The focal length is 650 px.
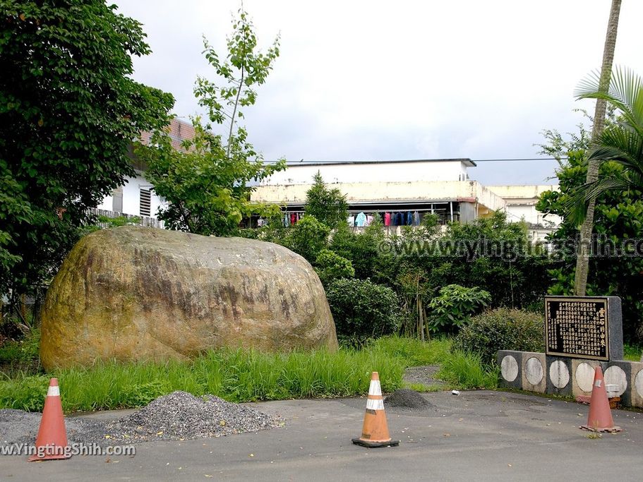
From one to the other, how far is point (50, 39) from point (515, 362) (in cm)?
951

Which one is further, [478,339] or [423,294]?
[423,294]

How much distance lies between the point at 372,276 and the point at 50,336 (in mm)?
10746

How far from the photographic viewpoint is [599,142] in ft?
35.2

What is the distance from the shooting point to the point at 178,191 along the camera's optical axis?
13543 mm

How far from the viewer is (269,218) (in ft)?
55.1

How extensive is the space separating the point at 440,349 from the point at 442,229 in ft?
44.4

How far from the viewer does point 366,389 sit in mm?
10281

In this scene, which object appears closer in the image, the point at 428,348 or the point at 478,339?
the point at 478,339

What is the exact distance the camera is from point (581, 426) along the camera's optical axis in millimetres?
8218

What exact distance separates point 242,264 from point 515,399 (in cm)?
515

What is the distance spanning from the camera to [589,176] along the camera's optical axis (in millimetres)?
12023

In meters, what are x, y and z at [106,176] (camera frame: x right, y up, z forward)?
(-4.13, 1.24, 12.41)

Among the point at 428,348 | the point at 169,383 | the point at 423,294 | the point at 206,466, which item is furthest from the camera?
the point at 423,294

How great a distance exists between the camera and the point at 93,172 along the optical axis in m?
11.8

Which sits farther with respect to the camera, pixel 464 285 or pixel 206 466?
pixel 464 285

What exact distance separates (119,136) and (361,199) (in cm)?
2086

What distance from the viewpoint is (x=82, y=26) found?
10.6 meters

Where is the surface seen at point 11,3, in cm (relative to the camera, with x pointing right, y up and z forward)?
(-490, 375, 1023)

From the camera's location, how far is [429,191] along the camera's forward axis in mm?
31221

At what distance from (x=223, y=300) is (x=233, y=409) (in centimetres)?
326

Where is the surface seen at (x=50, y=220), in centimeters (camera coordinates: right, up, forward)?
(-469, 35, 1118)

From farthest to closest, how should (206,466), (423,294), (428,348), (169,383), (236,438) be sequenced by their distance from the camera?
1. (423,294)
2. (428,348)
3. (169,383)
4. (236,438)
5. (206,466)
